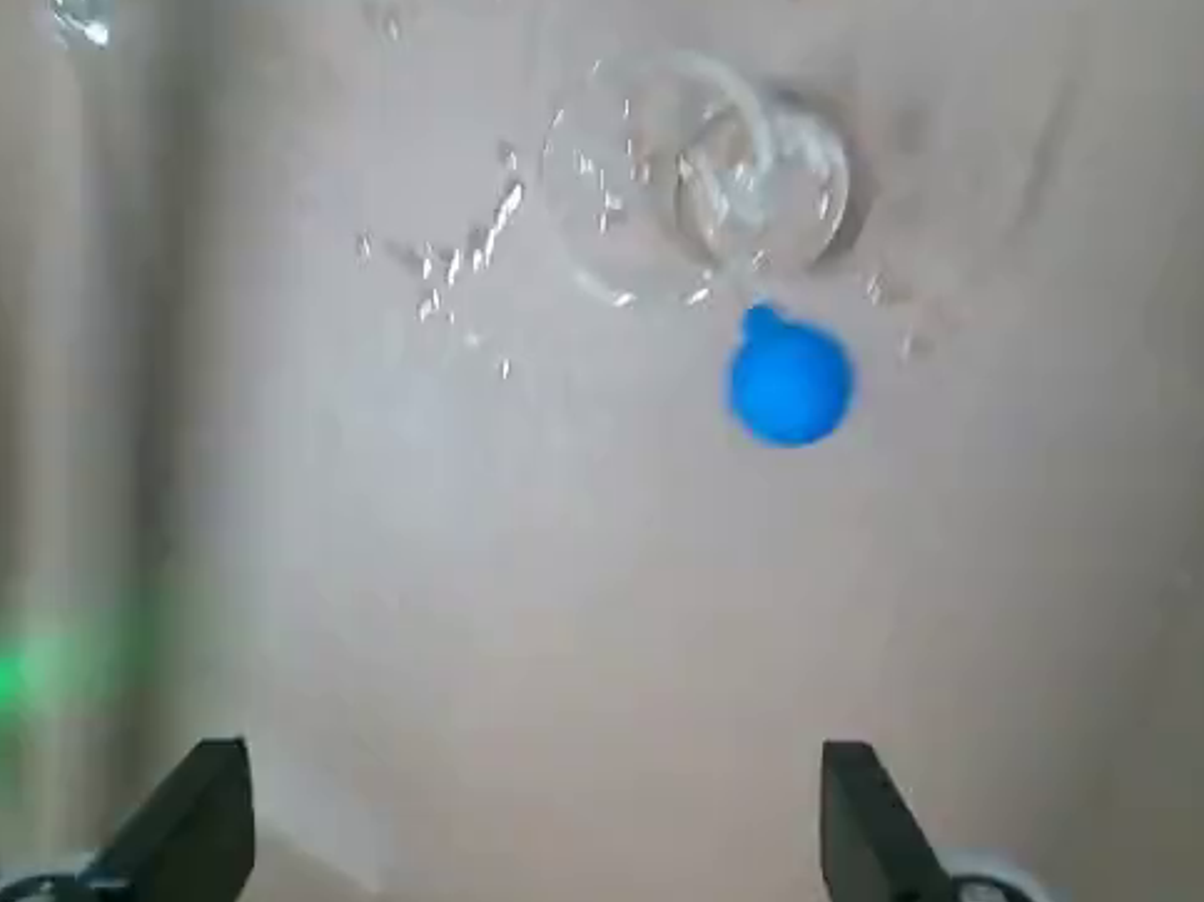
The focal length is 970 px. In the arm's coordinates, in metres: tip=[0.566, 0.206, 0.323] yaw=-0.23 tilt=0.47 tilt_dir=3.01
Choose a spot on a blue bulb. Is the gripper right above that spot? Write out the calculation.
Blue bulb: pixel (791, 377)
Where the gripper would land: (902, 430)
Offset right in the picture ~ 0.005 m, ignoring height (the point only appears left of the landing spot because of the viewpoint)
Offset up in the picture ~ 0.047 m
Picture right, in the arm's axes = (cos(yaw), sin(yaw)) = (cos(-0.23), sin(-0.23)) = (0.974, -0.228)
Picture up, in the arm's axes = (-sin(yaw), cos(yaw)) = (0.228, 0.974)
Move = offset right * picture right + offset up * picture up = 0.005 * (0.974, -0.228) + 0.047 * (0.228, 0.974) = (0.016, 0.045) m
Goal = tip + move = (0.566, 0.206) + (0.016, 0.045) = (0.582, 0.251) m
Length of the move = sqrt(0.016**2 + 0.045**2) = 0.048 m
Lined up (within 0.02 m)? 0.048 >= 0.02, so no
